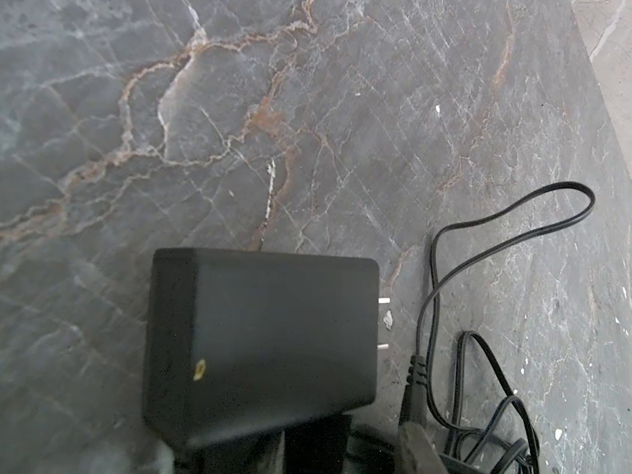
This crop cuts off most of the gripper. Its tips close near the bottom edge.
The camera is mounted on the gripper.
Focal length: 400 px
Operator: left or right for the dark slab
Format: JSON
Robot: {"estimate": "left"}
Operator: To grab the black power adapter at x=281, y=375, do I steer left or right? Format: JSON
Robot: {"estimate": "left"}
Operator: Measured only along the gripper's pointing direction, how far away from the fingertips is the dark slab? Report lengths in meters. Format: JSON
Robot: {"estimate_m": 0.035}
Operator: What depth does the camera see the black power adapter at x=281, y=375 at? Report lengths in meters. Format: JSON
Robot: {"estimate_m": 0.083}
